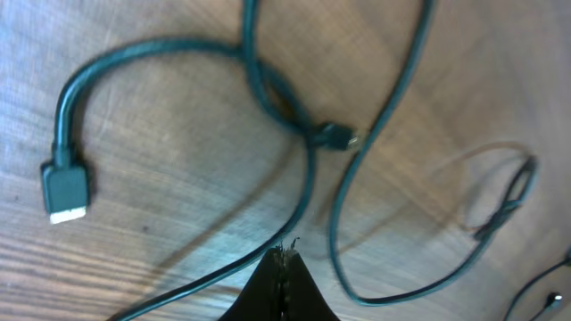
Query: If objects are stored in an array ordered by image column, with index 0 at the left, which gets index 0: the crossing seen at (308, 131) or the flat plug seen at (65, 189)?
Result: the flat plug
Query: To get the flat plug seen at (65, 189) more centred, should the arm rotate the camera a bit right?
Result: no
